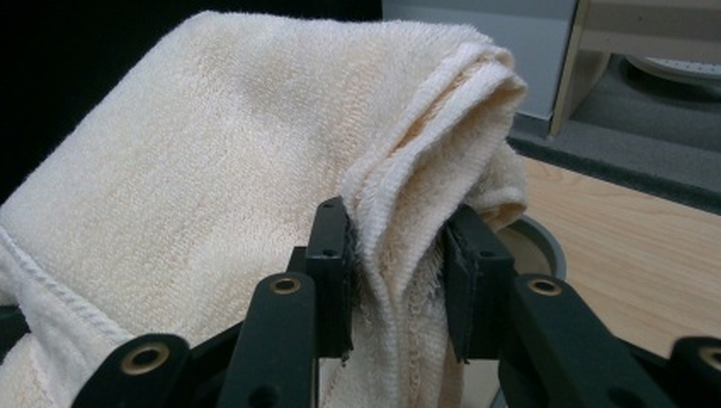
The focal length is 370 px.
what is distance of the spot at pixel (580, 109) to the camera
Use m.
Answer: 1.42
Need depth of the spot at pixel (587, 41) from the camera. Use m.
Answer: 1.09
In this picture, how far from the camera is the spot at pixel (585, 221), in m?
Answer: 0.32
